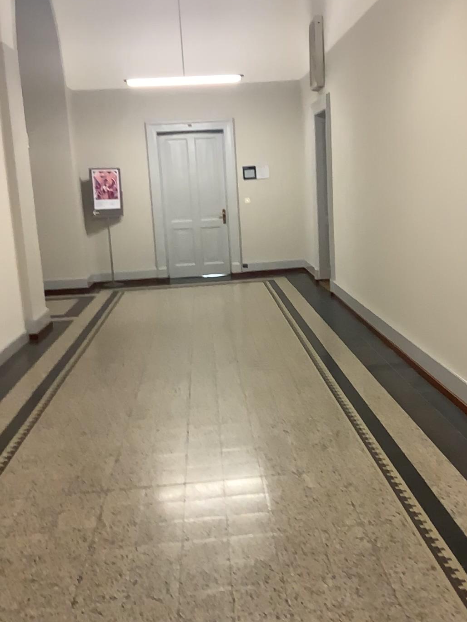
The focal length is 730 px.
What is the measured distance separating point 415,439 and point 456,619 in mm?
1701

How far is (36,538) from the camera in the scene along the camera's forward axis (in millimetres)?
3314

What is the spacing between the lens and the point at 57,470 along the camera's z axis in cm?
405

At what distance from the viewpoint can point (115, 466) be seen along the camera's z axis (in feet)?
13.3

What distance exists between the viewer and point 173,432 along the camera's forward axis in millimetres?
4505

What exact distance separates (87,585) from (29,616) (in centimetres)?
25

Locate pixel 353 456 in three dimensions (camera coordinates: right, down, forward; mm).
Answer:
(660, 797, 3983)

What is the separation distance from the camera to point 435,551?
296 cm

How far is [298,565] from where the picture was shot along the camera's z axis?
9.60ft

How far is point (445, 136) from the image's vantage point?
184 inches

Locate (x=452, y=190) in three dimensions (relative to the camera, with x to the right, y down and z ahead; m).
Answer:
(1.42, -0.78, 4.62)

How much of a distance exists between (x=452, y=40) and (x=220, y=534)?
325 cm

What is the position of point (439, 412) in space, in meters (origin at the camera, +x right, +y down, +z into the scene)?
(1.32, 0.65, 4.62)

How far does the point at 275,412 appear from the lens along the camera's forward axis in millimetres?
4780

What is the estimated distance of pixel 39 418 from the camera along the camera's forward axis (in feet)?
15.9
